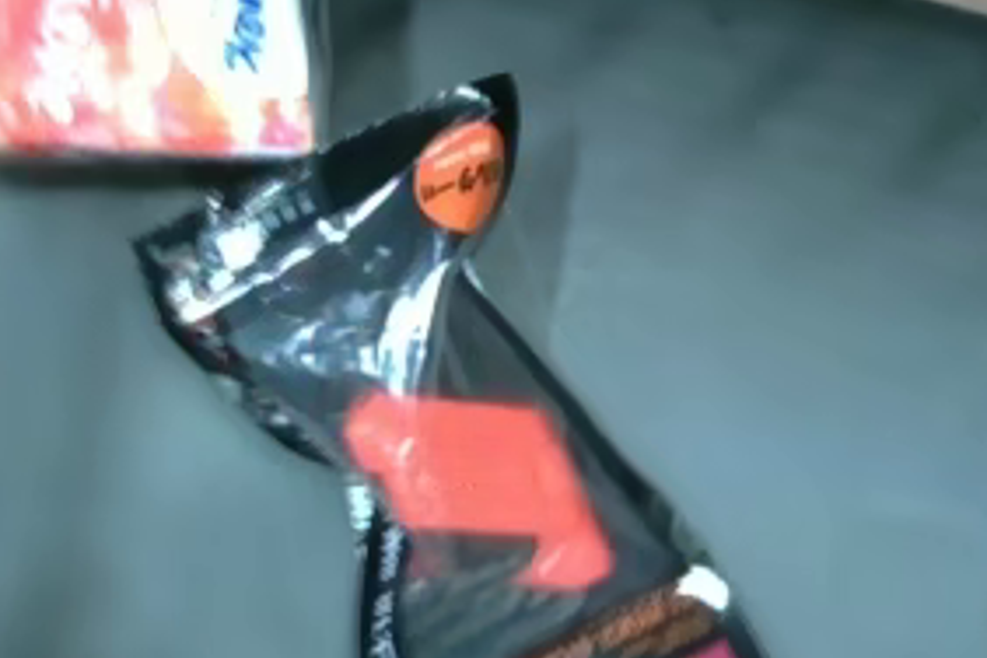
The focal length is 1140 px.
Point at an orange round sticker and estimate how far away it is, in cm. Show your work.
Position in the image: (456, 169)
Opposite edges: (458, 127), (458, 232)
Apparent span = 232 - 127 = 105 px
Physical span ≈ 1.9 cm
Distance from the camera = focal length · physical span / apparent span = 1140 · 1.9 / 105 = 20.6 cm
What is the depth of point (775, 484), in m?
0.242
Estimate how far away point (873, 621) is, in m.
0.247
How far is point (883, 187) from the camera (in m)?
0.235
